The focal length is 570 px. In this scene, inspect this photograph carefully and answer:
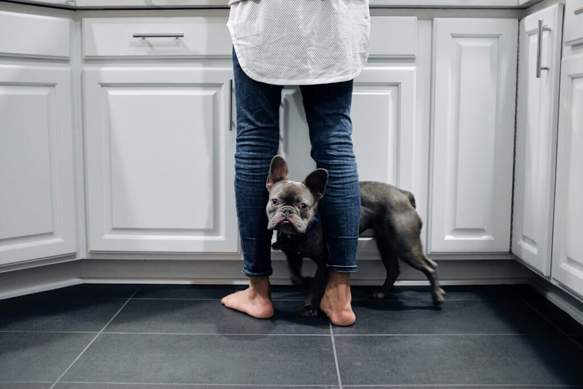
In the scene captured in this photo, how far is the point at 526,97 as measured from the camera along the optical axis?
5.63ft

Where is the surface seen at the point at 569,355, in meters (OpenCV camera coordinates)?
(0.65, 0.38, 1.33)

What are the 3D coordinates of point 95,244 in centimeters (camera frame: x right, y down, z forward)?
(-64, 16, 184)

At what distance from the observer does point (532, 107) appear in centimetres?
168

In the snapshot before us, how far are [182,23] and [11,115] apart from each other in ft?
1.91

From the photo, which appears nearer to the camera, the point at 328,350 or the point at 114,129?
the point at 328,350

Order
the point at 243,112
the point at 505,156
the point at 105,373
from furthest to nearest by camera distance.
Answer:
the point at 505,156, the point at 243,112, the point at 105,373

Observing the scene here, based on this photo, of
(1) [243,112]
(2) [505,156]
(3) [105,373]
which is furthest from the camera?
(2) [505,156]

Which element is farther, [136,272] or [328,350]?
[136,272]

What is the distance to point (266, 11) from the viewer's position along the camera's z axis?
140 cm

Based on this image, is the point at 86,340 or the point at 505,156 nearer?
the point at 86,340

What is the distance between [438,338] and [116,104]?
3.87 feet

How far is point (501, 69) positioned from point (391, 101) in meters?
0.36

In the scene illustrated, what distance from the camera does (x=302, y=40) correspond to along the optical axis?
4.60ft

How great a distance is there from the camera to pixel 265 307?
1.58 m

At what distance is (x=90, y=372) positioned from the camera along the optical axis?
1.24 m

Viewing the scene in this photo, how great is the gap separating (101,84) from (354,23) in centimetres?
84

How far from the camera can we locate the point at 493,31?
1.75 m

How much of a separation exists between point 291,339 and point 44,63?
1122 millimetres

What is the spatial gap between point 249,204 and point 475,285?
0.88 meters

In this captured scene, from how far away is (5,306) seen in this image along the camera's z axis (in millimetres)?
1711

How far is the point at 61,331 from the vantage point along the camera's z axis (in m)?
1.49

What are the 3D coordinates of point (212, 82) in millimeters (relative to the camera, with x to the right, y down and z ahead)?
(-248, -348, 1770)
